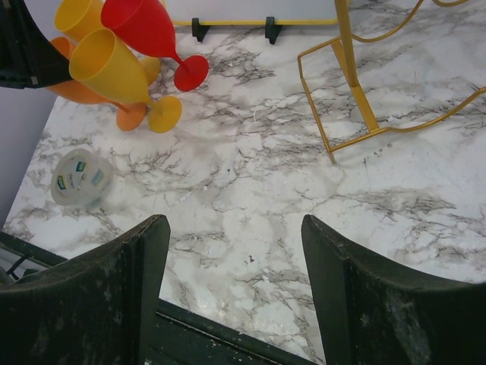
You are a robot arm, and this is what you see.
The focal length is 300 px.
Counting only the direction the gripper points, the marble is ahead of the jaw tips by 21.6 cm.
